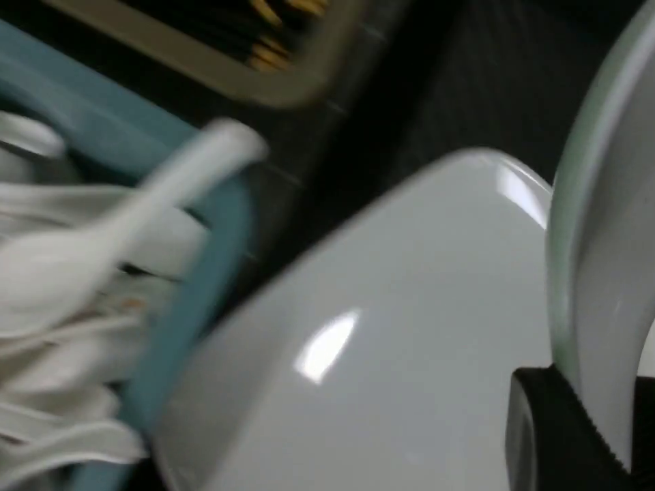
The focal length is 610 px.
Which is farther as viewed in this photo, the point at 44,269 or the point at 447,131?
the point at 447,131

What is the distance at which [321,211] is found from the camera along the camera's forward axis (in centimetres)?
33.9

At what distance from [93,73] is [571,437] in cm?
28.1

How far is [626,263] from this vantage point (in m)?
0.137

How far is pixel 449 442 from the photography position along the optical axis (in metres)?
0.299

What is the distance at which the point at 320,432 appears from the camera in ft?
1.012

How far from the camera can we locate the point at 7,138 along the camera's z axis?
0.312 metres

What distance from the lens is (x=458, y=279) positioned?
0.317 m

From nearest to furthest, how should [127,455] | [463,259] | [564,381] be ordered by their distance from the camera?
[564,381] < [127,455] < [463,259]

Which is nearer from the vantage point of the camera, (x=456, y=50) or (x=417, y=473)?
(x=417, y=473)

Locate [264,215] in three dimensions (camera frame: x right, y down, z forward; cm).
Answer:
(-3.5, -1.7, 34.7)

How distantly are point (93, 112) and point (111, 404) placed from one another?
0.481ft

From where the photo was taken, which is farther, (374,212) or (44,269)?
(374,212)

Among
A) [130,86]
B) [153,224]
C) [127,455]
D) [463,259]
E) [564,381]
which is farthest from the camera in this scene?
[130,86]

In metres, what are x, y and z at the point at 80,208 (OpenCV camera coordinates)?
(-0.116, -0.018, 0.299)

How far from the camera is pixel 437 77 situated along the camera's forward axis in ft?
1.152

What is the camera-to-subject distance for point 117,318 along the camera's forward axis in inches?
10.76

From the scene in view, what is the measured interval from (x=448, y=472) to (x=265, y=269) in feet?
0.460

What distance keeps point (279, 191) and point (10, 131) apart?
0.136 m

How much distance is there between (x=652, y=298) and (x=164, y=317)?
0.633ft

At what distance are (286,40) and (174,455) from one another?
9.35 inches

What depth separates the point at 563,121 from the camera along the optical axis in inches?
13.24

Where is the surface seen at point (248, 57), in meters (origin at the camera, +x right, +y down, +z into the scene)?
(-0.046, -0.110, 0.365)
